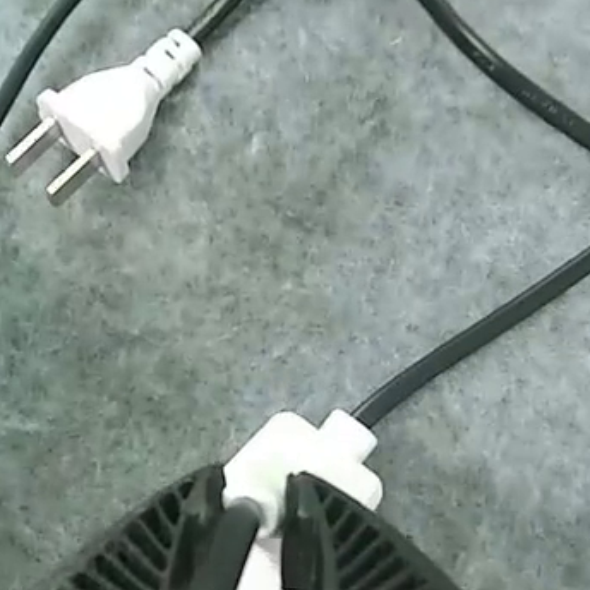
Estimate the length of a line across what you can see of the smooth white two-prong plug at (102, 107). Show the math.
Real span ≈ 2.0 cm
Endpoints: (67, 85), (146, 135)
Span in pixels = √((146 − 67)² + (135 − 85)²) = 93 px
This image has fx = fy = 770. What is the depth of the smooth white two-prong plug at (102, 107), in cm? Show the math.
Depth = focal length × real span ÷ span in pixels = 770 × 2.0 ÷ 93 = 16.6 cm
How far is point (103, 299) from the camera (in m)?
0.177
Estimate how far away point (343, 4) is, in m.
0.186
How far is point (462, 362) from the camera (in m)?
0.172
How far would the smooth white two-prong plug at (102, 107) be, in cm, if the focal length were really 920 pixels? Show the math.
Depth = focal length × real span ÷ span in pixels = 920 × 2.0 ÷ 93 = 19.8 cm
